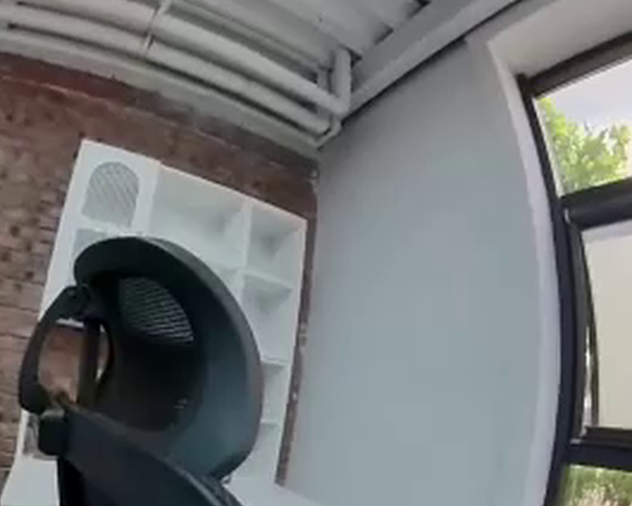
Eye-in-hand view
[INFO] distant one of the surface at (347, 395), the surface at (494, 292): surface at (347, 395)
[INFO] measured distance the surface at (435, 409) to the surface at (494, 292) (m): 0.46
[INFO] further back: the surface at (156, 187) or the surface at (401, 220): surface at (401, 220)
